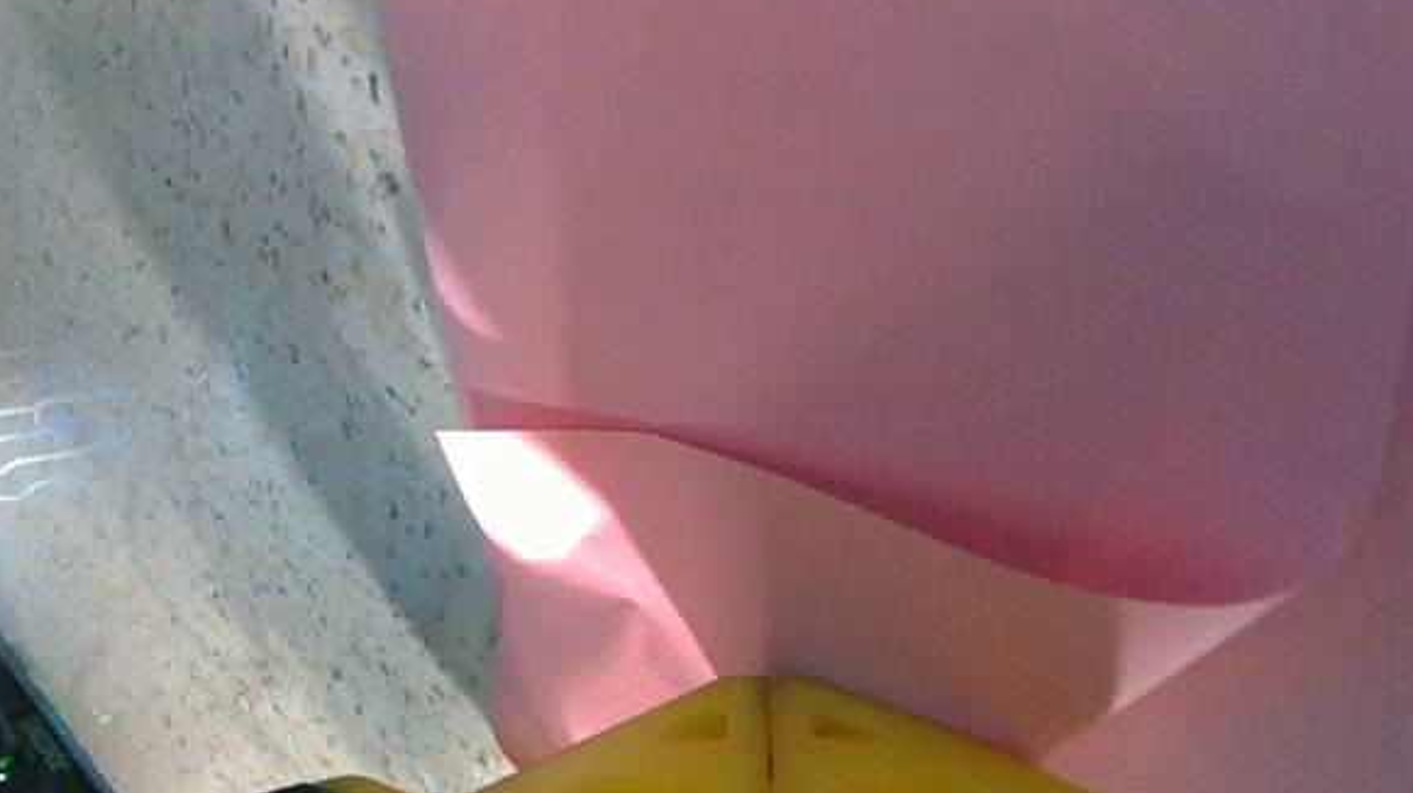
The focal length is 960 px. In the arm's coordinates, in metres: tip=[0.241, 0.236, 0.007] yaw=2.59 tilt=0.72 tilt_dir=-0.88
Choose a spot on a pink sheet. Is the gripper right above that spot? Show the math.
Pink sheet: pixel (933, 169)
Going straight down, the gripper lands at: (785, 720)
Error right in the image ≈ 0.015 m
Error up in the image ≈ 0.054 m
Image right, in the arm's axes = (cos(yaw), sin(yaw)) = (cos(2.59), sin(2.59)) = (-0.852, 0.524)
Image up, in the arm's axes = (-sin(yaw), cos(yaw)) = (-0.524, -0.852)
Move = error right × image right + error up × image up = 0.015 × (-0.852, 0.524) + 0.054 × (-0.524, -0.852) = (-0.041, -0.038) m
New position = tip + move = (0.241, 0.236) + (-0.041, -0.038) = (0.200, 0.198) m
Distance to move = √((-0.041)² + (-0.038)²) = 0.056 m
Lined up (within 0.02 m)? 0.056 ≥ 0.02, so no
